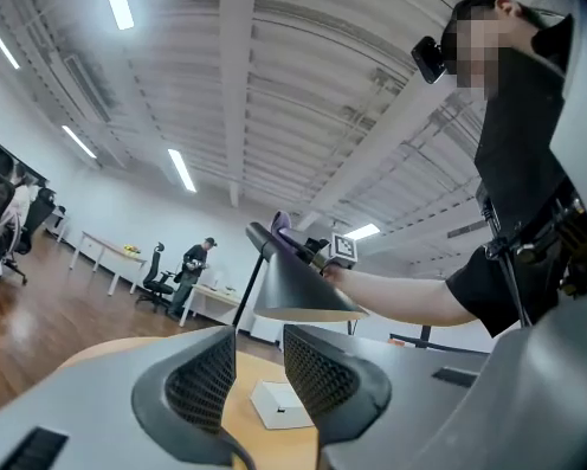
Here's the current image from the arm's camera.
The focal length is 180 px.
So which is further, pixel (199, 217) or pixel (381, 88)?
pixel (199, 217)
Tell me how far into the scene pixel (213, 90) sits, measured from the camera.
~1.61 m
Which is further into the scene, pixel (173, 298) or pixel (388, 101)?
pixel (173, 298)
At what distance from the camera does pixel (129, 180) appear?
~3.02 m
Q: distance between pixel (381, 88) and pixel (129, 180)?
~4.96 m
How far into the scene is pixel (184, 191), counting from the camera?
~3.46 m
